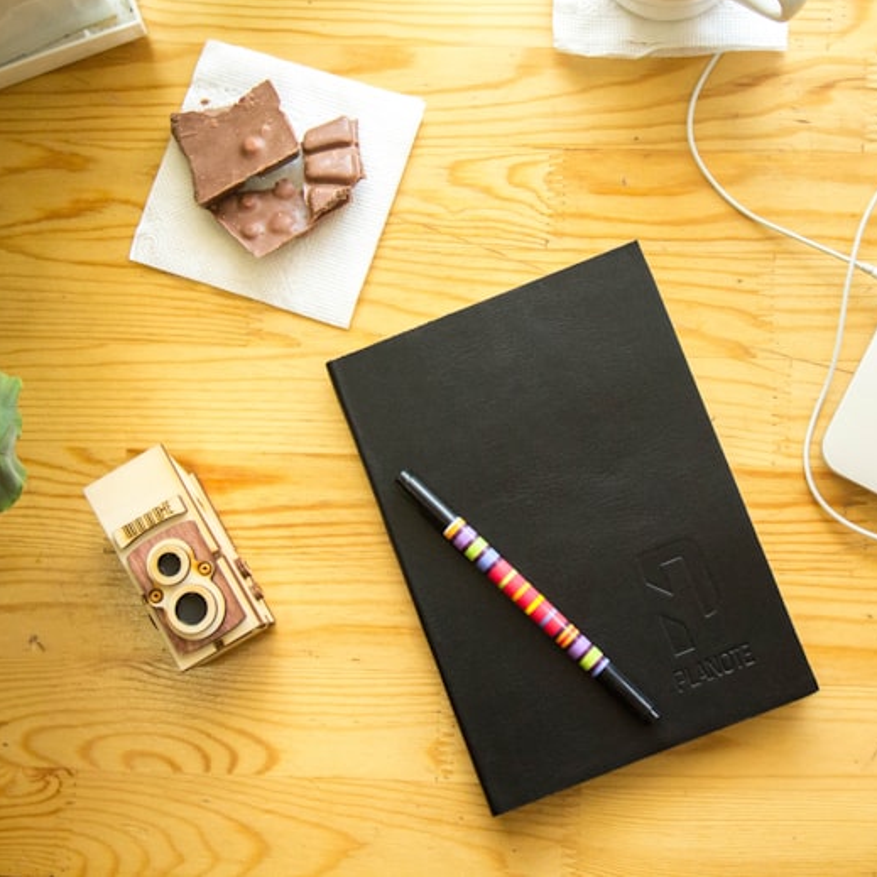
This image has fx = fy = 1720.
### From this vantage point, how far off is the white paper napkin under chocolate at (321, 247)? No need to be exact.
The camera is 75 cm from the white paper napkin under chocolate at (321, 247).

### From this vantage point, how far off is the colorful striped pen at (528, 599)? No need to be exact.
The camera is 72 cm from the colorful striped pen at (528, 599).

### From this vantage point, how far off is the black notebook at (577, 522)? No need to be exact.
The camera is 73 cm from the black notebook at (577, 522).

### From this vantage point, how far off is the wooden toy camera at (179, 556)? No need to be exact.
The camera is 71 cm from the wooden toy camera at (179, 556).

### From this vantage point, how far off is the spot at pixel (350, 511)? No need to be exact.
The camera is 74 cm from the spot at pixel (350, 511).

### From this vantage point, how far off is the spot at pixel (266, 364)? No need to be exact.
The camera is 75 cm from the spot at pixel (266, 364).

